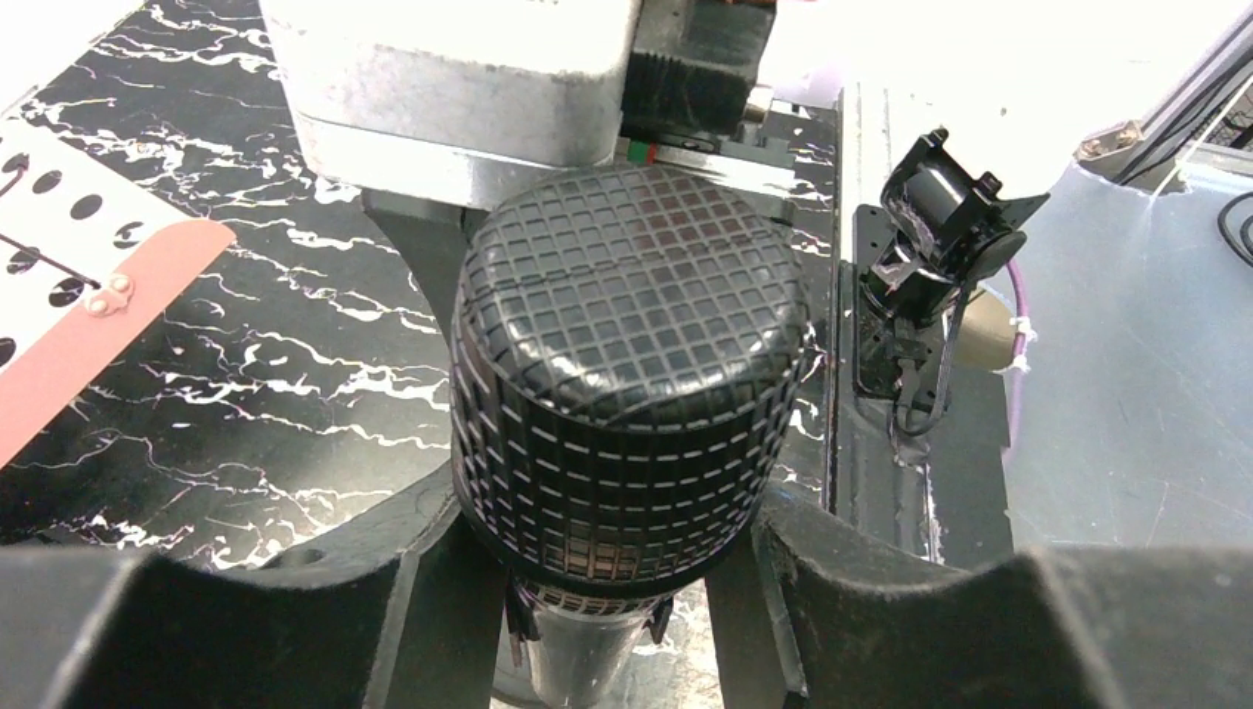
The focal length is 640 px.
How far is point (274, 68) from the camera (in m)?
0.596
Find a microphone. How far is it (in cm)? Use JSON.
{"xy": [633, 313], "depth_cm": 7.2}
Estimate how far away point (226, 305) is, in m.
0.453
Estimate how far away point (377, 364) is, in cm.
44.0
